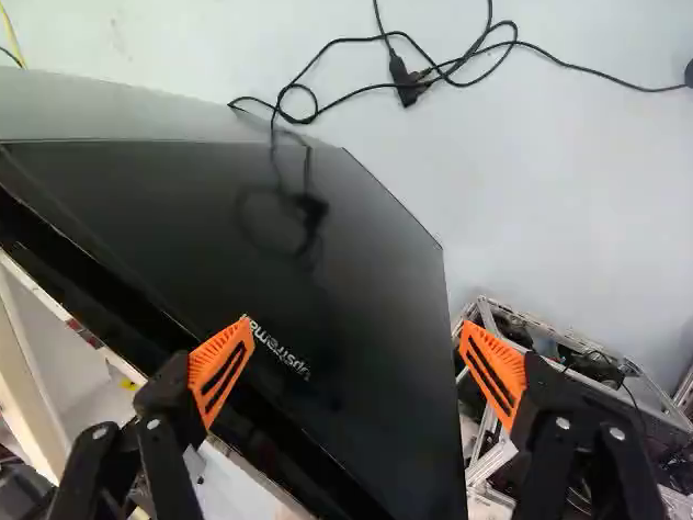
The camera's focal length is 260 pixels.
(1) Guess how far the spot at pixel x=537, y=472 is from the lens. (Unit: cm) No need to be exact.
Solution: ~8 centimetres.
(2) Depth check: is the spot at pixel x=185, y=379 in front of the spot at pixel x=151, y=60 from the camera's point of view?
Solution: Yes.
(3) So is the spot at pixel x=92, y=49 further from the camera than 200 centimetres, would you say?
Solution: No.
